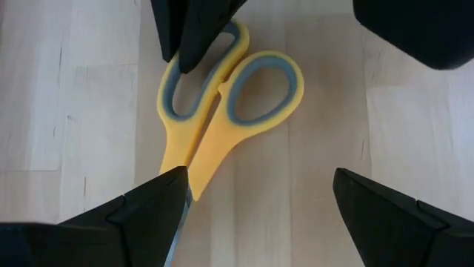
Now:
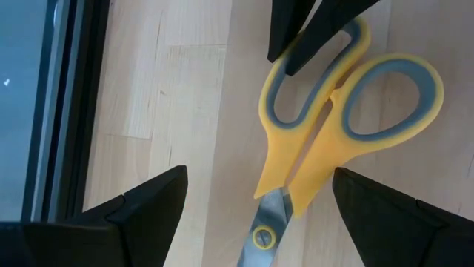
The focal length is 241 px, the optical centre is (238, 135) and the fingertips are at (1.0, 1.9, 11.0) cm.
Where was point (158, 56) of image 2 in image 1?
[62, 78]
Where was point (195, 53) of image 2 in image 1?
[105, 73]
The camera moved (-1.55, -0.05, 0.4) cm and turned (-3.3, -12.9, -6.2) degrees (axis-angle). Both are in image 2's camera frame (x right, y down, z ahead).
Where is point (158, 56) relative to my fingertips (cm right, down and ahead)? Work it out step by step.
In image 1: (62, 78)
Lens distortion: small
With the camera's turn undone = (62, 78) rotated by (3.3, 12.9, 6.2) degrees = (139, 57)
Disparity in x = 139 - 158 = -19 px
Pixels from centre = 139 - 238 = -99 px
Depth = (focal length * move right - pixels from centre * move ahead) / disparity = (241 * (-1.55) - (-99) * 0.4) / (-19) = (-373.55 - (-39.6)) / (-19) = -333.95 / (-19) = 17.6 cm
Right of the camera: about -6.0 cm
Down from the camera: about -5.8 cm
From the fingertips = (right, down, depth) - fingertips = (-6.0, -5.8, 17.6) - (1.0, 1.9, 11.0) = (-7.0, -7.7, 6.6) cm
If I closed now, would that point be between the fingertips? no
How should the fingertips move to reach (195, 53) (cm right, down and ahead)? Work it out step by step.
In image 1: (105, 73)
Lens distortion: small, but the parallax is too slight for a reliable depth
Depth by eye: about 16.0 cm
Right of the camera = (x - centre x) * depth / focal length = (195 - 238) * 16.0 / 241 = -2.9 cm
Down from the camera = (y - centre y) * depth / focal length = (53 - 135) * 16.0 / 241 = -5.4 cm
From the fingertips = (right, down, depth) - fingertips = (-2.9, -5.4, 16.0) - (1.0, 1.9, 11.0) = (-3.9, -7.3, 5.0) cm
If I closed now, would that point be between the fingertips? no
